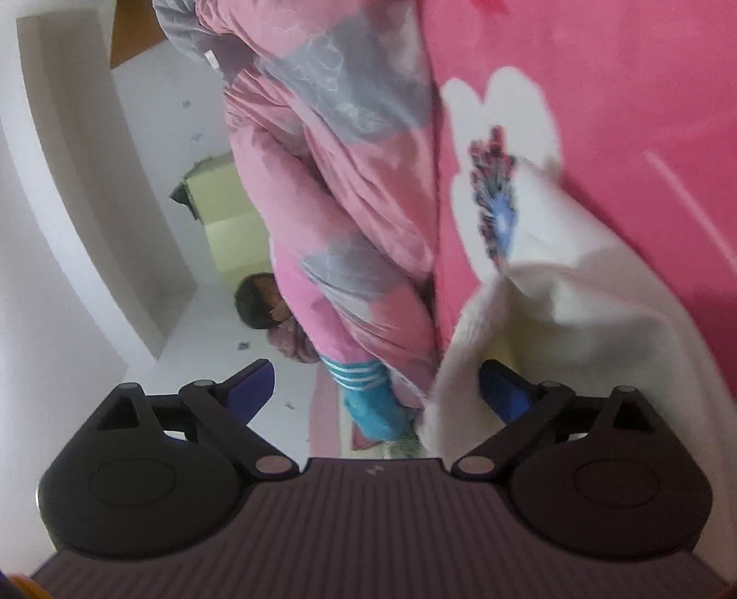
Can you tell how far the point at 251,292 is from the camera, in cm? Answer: 119.2 cm
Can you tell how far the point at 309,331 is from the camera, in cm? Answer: 78.4 cm
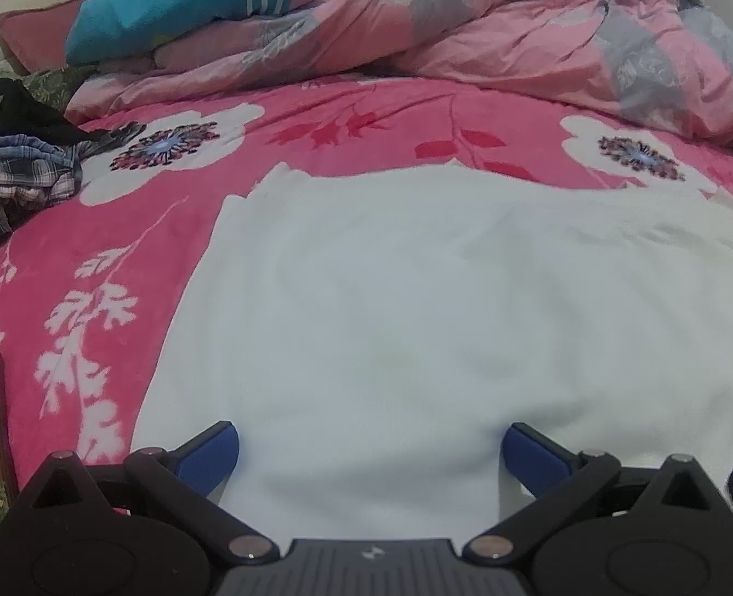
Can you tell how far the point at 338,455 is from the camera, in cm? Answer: 12.8 cm
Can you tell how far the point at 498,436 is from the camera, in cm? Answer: 13.2 cm
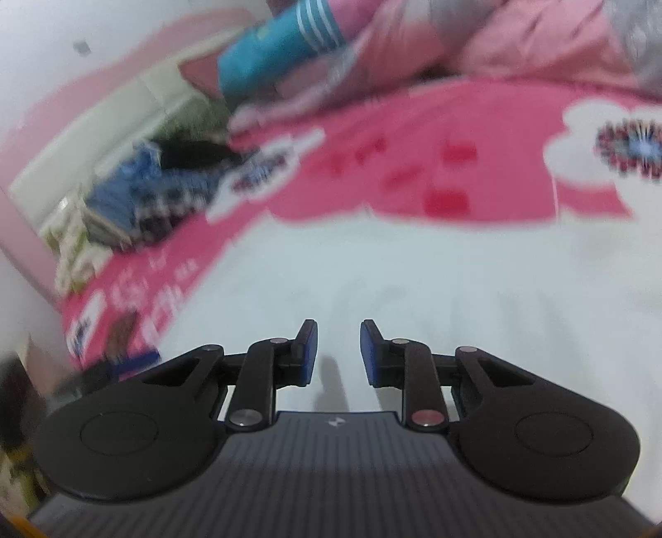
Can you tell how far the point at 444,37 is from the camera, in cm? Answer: 41.7 cm
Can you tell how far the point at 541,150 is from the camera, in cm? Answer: 25.3 cm
